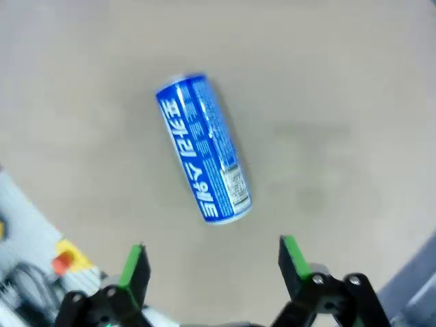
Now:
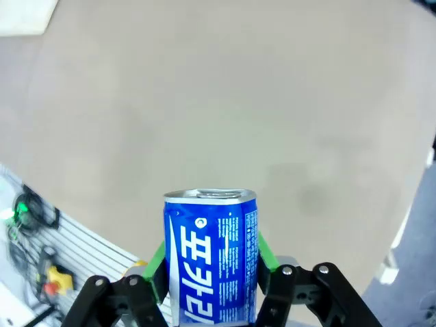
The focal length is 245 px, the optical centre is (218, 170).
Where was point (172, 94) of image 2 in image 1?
[168, 61]
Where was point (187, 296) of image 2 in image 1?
moved
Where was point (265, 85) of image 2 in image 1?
[295, 97]
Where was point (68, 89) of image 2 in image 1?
[44, 14]
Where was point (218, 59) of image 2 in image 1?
[246, 38]
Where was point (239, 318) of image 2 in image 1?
moved
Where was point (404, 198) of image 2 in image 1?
[386, 271]
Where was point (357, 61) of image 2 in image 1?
[407, 112]
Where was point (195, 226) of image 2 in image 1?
moved
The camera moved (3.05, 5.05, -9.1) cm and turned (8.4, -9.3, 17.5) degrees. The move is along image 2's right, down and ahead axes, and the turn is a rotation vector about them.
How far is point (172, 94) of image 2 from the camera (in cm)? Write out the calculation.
Same point in image 1: (168, 61)
Lens distortion: too large to triangulate
Depth ~ 35.2 cm
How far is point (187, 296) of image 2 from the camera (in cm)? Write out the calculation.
Same point in image 1: it moved, so can't triangulate
Depth ~ 10.3 cm
